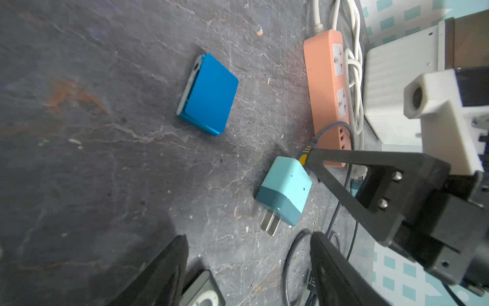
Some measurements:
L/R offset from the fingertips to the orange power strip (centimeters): right by 9.2
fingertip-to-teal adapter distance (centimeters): 5.7
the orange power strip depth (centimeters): 19.6
